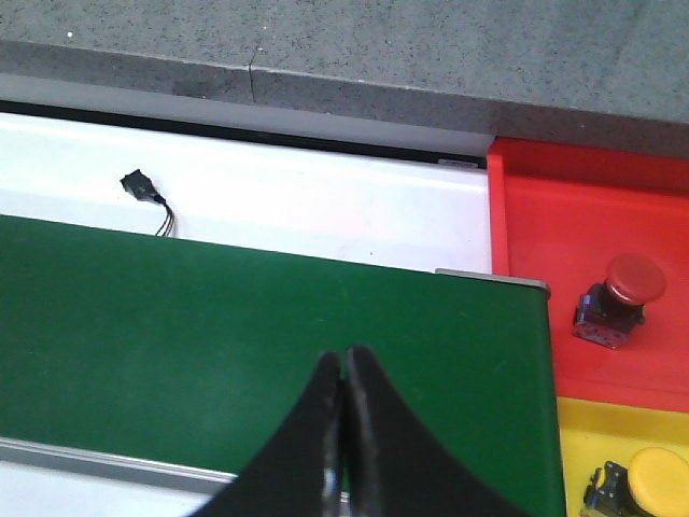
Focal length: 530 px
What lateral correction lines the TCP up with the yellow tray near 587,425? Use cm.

I'd say 16.6 centimetres right.

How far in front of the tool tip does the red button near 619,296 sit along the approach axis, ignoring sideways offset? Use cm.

Roughly 22.1 centimetres.

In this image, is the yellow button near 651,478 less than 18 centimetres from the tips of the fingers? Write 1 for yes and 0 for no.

0

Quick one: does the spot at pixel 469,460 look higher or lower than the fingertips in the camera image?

In the camera image, the spot at pixel 469,460 appears lower than the fingertips.

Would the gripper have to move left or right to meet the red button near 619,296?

Right, no doubt.

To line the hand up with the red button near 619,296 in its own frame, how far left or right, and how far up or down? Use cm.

To line the gripper up with the red button near 619,296 in its own frame, it should move 18.5 centimetres right and 8.5 centimetres down.

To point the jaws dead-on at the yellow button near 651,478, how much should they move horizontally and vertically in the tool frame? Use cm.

The gripper should go 16.3 centimetres right and 14.4 centimetres down.

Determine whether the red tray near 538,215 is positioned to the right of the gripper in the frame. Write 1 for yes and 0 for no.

1

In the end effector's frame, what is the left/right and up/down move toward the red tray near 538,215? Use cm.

Aligning the claw with the red tray near 538,215 in the gripper frame takes 17.8 centimetres right and 7.1 centimetres down.

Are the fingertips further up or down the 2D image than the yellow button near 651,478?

In the 2D image, the fingertips appear further up.

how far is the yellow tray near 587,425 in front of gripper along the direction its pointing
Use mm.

Around 198 millimetres to go.

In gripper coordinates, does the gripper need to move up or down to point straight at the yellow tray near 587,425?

In the gripper's own frame, the vertical direction toward the yellow tray near 587,425 is down.

